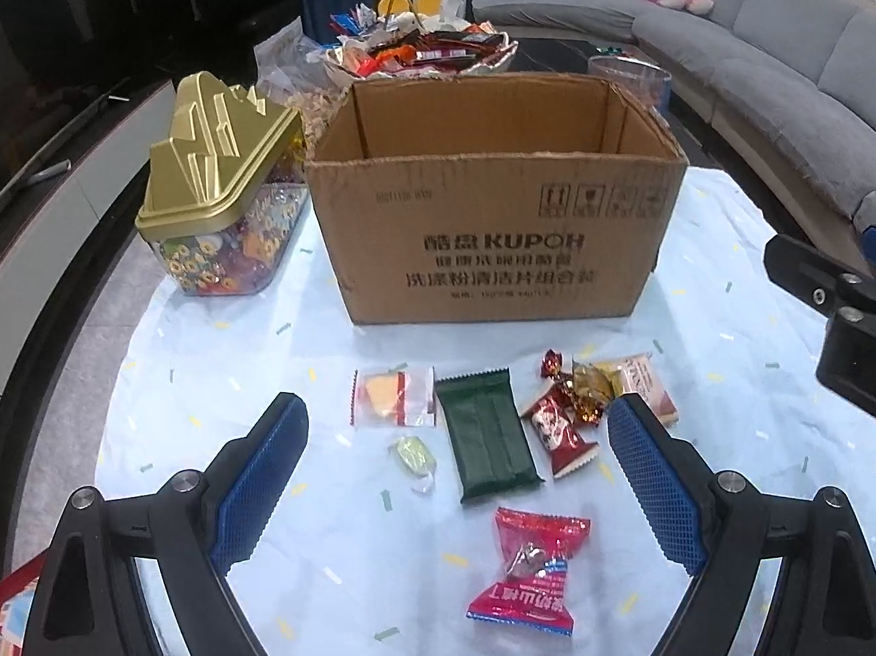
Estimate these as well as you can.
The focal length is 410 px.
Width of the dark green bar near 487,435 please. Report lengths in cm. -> 4.7 centimetres
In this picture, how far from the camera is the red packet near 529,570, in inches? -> 7.0 inches
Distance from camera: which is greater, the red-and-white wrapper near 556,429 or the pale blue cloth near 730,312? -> the pale blue cloth
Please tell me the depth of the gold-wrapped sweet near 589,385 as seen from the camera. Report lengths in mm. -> 253 millimetres
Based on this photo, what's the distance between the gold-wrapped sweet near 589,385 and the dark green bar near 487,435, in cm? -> 7.4 centimetres
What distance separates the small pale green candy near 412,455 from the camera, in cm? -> 24.4 centimetres
